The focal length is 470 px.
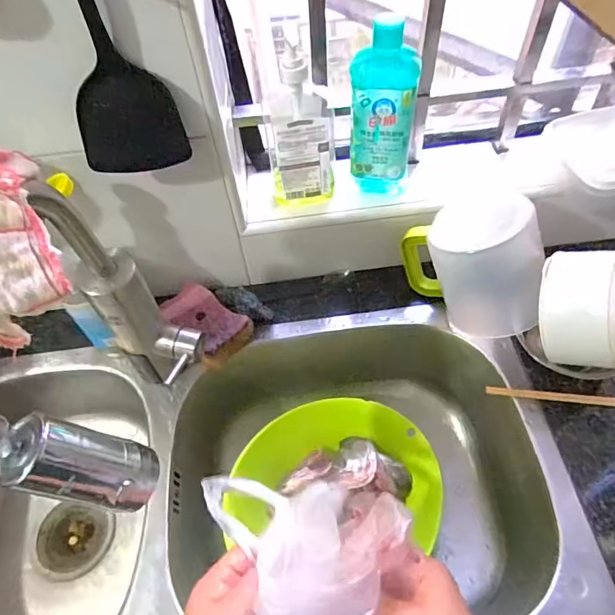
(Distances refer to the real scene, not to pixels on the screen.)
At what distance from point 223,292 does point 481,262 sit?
0.33 metres

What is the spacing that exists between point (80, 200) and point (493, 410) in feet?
1.82

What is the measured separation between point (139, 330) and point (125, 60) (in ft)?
0.84

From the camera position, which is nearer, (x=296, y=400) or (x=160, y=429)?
(x=160, y=429)

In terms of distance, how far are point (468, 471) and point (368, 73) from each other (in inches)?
20.77

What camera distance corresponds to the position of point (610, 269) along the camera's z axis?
473mm

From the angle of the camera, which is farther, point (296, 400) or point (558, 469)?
point (296, 400)

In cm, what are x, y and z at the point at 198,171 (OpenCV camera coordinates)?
(-12.1, -15.1, 52.6)

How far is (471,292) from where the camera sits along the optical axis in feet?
1.92

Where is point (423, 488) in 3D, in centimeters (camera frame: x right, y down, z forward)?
(15.0, 23.2, 61.1)

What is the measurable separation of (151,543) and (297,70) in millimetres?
521

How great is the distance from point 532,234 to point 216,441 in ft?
1.60

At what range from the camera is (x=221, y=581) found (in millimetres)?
349

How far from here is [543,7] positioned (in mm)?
515

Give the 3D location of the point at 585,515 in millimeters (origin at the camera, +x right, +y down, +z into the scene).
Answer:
(285, 213, 486)

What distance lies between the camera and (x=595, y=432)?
52.7cm

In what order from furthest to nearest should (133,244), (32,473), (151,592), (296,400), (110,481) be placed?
1. (296,400)
2. (133,244)
3. (151,592)
4. (110,481)
5. (32,473)

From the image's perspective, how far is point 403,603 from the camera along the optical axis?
1.086ft

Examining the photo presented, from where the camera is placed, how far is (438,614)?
12.89 inches

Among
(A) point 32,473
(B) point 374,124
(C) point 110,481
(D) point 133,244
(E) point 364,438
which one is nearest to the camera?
(A) point 32,473

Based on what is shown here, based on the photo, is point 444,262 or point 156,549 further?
point 444,262

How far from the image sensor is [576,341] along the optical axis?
0.49 m

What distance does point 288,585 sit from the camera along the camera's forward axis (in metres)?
0.33
